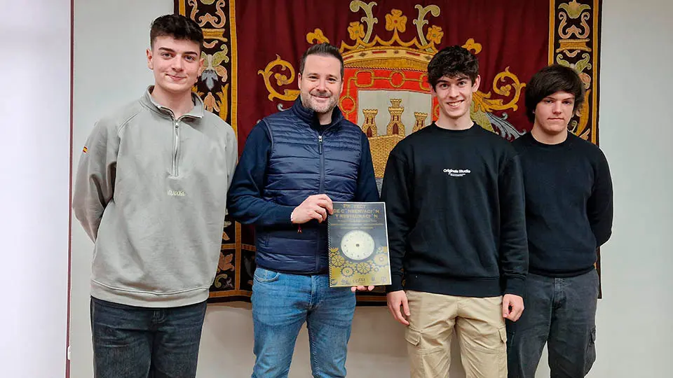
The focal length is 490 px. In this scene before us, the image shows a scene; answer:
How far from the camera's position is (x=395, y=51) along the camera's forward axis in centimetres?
246

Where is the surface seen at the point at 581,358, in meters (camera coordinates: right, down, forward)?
(1.00, 0.69, 2.02)

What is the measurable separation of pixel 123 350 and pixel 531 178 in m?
1.66

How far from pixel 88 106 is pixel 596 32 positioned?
258cm

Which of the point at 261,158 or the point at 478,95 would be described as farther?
the point at 478,95

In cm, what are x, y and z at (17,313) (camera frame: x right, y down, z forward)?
(-148, 58, 229)

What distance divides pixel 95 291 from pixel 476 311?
52.9 inches

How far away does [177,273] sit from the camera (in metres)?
1.66

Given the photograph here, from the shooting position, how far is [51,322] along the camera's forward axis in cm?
233

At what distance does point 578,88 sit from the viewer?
6.84 feet

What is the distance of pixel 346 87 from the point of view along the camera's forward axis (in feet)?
8.00

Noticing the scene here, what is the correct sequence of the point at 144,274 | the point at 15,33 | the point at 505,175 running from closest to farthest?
the point at 144,274
the point at 505,175
the point at 15,33

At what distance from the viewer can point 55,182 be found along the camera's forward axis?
2297mm

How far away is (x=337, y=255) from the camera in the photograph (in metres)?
1.77

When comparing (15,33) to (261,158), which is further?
(15,33)

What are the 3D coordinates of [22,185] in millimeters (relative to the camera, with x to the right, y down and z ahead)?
(-1441, -14, 2262)

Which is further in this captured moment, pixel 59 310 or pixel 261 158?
pixel 59 310

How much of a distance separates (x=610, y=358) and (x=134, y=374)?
2432mm

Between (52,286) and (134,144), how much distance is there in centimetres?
113

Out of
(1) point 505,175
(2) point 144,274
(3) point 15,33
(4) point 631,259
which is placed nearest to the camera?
(2) point 144,274

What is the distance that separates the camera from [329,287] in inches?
72.3

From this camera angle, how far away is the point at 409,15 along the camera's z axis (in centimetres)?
248

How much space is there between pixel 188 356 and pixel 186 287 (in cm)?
26
